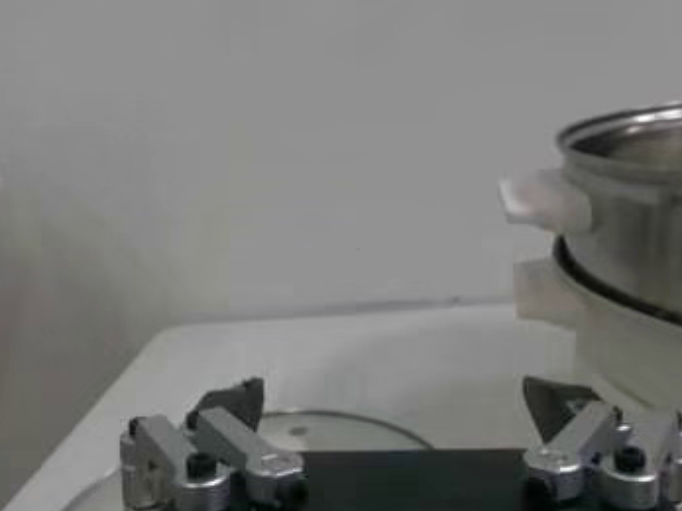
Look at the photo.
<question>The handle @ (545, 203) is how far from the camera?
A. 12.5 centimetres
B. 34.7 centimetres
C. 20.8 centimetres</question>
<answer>B. 34.7 centimetres</answer>
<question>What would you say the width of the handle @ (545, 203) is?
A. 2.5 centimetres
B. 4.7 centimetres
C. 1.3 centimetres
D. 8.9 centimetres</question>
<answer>B. 4.7 centimetres</answer>
